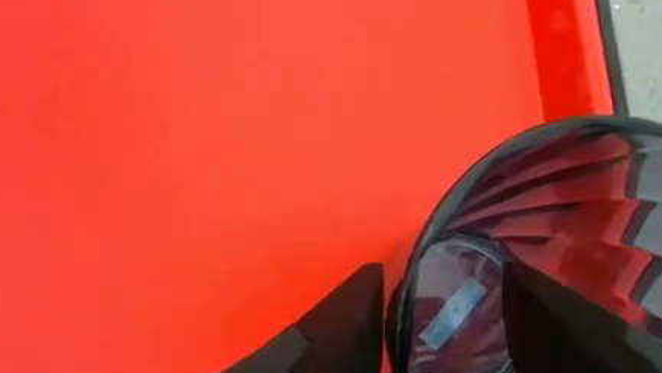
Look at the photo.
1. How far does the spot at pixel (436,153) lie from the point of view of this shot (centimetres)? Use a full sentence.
The spot at pixel (436,153) is at a depth of 19.0 cm.
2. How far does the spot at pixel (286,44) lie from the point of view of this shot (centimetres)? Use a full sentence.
The spot at pixel (286,44) is at a depth of 19.6 cm.
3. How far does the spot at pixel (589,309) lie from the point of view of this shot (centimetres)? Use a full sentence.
The spot at pixel (589,309) is at a depth of 7.4 cm.
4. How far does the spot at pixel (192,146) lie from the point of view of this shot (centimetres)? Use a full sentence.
The spot at pixel (192,146) is at a depth of 18.8 cm.
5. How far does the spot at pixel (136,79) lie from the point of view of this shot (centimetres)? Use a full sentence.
The spot at pixel (136,79) is at a depth of 19.1 cm.
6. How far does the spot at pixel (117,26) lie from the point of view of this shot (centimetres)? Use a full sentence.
The spot at pixel (117,26) is at a depth of 19.4 cm.
